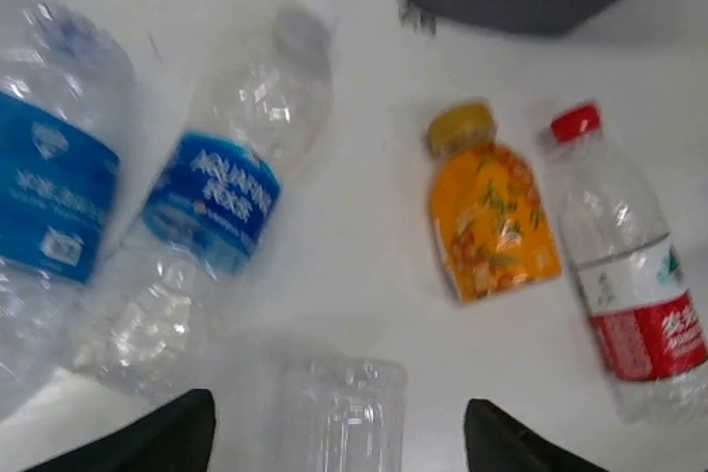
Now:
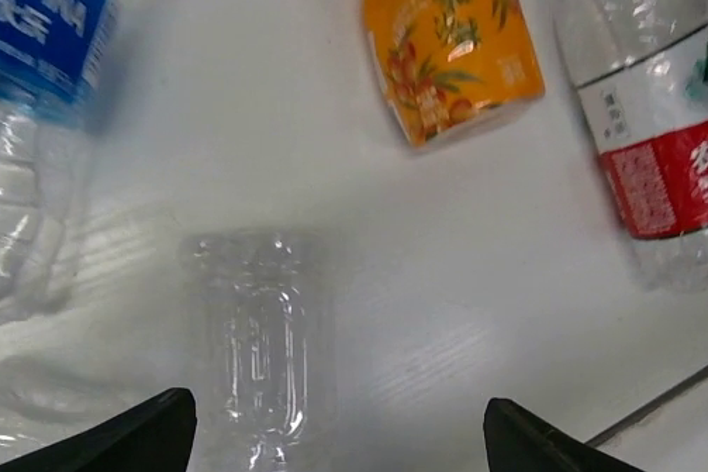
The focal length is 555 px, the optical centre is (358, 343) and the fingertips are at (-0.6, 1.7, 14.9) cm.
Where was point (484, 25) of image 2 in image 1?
[524, 226]
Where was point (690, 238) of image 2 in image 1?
[661, 384]
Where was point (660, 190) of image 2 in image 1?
[641, 346]
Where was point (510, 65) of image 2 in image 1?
[541, 254]
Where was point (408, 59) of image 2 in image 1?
[468, 243]
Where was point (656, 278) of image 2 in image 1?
[637, 412]
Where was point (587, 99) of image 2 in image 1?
[585, 276]
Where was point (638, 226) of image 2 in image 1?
[624, 370]
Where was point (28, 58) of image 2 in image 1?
[236, 232]
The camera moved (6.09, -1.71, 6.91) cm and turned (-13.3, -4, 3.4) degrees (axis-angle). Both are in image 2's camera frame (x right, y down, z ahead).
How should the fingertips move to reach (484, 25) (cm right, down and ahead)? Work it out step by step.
Same point in image 1: (524, 226)
Lens distortion: small
Corrected for the turn = (524, 226) rotated by (13.3, 4, -3.4) degrees = (571, 64)
Parallax in x = 571 - 484 = 87 px
Pixels from centre = 571 - 358 = 213 px
Depth = (focal length * move right - pixels from centre * move ahead) / parallax = (555 * 6.09 - 213 * 6.91) / 87 = (3379.95 - 1471.83) / 87 = 1908.12 / 87 = 21.9 cm
Right of the camera ≈ 5.0 cm
Down from the camera ≈ -12.7 cm
Offset = (right, down, depth) - fingertips = (5.0, -12.7, 21.9) - (-0.6, 1.7, 14.9) = (5.6, -14.4, 7.0) cm
Would closing now pinch that exact spot? no
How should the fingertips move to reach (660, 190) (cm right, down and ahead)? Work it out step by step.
Same point in image 1: (641, 346)
Lens distortion: small
Corrected for the turn = (641, 346) rotated by (13.3, 4, -3.4) degrees = (697, 193)
Parallax in x = 697 - 660 = 37 px
Pixels from centre = 697 - 358 = 339 px
Depth = (focal length * move right - pixels from centre * move ahead) / parallax = (555 * 6.09 - 339 * 6.91) / 37 = (3379.95 - 2342.49) / 37 = 1037.46 / 37 = 28.0 cm
Right of the camera ≈ 15.4 cm
Down from the camera ≈ -7.8 cm
Offset = (right, down, depth) - fingertips = (15.4, -7.8, 28.0) - (-0.6, 1.7, 14.9) = (16.0, -9.5, 13.1) cm
Would closing now pinch that exact spot? no
